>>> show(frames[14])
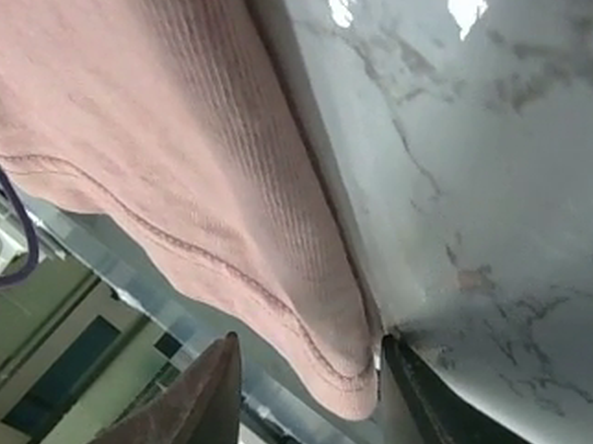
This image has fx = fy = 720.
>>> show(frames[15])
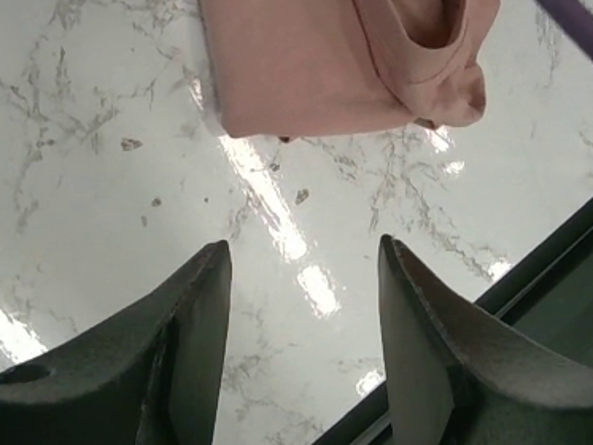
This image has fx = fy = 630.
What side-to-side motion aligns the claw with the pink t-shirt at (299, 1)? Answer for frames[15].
0.2cm left
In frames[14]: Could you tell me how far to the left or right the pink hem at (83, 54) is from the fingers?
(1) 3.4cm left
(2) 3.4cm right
(1) 3.4cm left
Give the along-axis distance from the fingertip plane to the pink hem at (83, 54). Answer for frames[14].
1.4cm
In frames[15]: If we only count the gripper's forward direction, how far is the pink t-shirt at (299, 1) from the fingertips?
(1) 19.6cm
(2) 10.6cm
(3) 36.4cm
(1) 19.6cm
